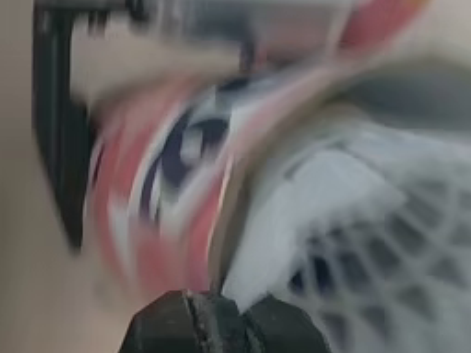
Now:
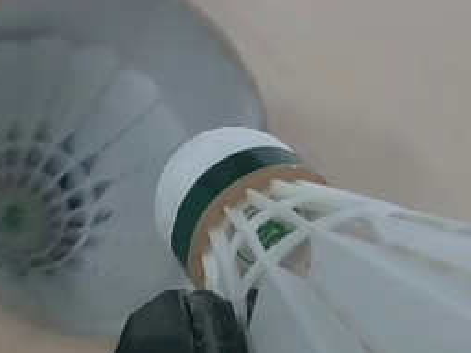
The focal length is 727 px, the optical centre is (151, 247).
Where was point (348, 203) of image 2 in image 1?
moved
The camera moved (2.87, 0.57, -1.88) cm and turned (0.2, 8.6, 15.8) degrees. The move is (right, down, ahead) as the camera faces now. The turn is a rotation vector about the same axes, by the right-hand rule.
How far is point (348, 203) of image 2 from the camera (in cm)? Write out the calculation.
Match in image 1: it moved, so can't triangulate
Estimated depth ~ 9.2 cm
